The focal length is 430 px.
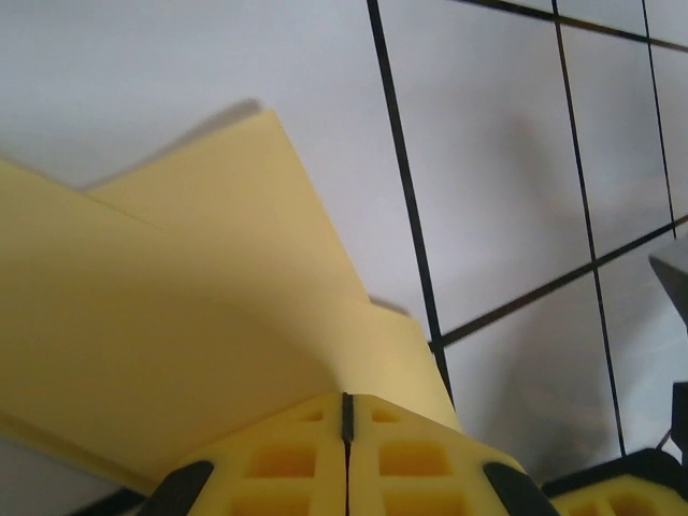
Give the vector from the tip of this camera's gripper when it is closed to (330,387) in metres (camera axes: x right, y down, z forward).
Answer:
(-0.004, -0.006, 0.001)

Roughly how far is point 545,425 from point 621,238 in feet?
0.326

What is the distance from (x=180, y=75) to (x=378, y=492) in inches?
3.10

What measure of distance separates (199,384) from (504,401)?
10.0 cm

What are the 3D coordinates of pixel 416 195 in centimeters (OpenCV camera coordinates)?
(2.0, -1.8, 11.6)

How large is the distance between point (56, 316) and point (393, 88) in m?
0.093

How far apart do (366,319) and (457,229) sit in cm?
4.3

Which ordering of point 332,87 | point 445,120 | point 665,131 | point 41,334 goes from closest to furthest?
point 41,334
point 332,87
point 445,120
point 665,131

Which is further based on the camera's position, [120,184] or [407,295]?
[407,295]

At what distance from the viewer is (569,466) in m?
0.157

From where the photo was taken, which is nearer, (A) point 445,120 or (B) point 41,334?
(B) point 41,334

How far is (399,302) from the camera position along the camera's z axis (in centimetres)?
11.0

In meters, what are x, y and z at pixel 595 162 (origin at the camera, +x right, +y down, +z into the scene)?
(0.108, -0.042, 0.181)

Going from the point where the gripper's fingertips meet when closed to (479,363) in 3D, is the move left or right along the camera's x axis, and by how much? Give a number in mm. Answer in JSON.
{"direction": "right", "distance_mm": 40}

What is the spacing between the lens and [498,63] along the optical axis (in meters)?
0.142

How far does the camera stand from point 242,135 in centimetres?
8.7

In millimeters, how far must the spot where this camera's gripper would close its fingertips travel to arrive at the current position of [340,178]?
54

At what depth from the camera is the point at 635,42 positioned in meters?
0.215

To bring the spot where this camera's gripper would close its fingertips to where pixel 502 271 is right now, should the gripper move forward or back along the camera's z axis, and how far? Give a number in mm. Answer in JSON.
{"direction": "forward", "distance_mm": 44}

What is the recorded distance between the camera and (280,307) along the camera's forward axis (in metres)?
0.087

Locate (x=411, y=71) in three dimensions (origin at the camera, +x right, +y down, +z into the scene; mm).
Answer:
(19, -52, 117)

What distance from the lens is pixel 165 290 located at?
0.242 ft

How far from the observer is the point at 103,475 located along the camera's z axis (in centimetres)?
6.9

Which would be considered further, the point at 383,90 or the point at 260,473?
the point at 383,90

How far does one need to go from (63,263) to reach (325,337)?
2.03 inches

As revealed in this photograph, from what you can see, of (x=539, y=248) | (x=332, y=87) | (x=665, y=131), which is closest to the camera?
(x=332, y=87)

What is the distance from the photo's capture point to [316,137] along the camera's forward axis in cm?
9.8
